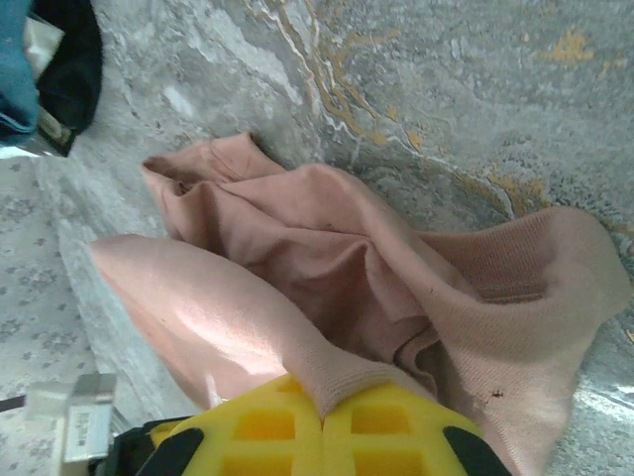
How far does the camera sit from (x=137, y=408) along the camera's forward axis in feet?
1.75

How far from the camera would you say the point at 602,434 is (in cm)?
11.7

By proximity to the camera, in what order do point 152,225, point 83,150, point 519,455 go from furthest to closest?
point 83,150 > point 152,225 > point 519,455

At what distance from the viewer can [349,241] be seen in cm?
15.0

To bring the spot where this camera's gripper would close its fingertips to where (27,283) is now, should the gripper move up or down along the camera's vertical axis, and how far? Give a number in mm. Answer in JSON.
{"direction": "down", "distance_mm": 34}

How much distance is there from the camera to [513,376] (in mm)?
106

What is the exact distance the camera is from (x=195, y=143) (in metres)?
0.23

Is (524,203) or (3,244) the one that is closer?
(524,203)

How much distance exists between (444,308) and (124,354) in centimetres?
49.0

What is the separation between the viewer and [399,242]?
0.12 m

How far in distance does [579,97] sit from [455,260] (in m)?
0.06

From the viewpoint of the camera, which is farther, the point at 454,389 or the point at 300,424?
the point at 454,389

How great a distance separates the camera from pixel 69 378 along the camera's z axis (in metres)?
0.66

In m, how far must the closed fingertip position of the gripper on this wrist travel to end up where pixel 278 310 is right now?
0.02

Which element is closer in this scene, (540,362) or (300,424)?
(300,424)

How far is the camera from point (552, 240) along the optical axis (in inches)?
4.18

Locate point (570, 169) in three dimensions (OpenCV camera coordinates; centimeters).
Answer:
(6.7, -1.9, 10.3)

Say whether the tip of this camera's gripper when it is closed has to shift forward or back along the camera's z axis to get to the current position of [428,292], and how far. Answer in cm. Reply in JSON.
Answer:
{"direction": "forward", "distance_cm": 1.8}

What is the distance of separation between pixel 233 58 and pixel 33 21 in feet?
0.52

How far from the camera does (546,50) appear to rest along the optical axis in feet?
0.32

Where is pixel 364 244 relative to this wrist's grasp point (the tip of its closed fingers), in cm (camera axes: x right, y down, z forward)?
(1.6, -3.3, 5.1)

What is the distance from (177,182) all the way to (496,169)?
0.553 ft

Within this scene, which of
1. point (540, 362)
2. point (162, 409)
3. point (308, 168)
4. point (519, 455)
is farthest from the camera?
point (162, 409)

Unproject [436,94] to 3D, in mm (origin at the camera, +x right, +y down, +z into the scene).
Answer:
(37, -45, 121)

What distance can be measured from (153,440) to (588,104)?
1.039ft

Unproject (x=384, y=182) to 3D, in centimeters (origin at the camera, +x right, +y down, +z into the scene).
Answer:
(2.5, -2.1, 14.5)

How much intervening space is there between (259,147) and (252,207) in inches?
1.17
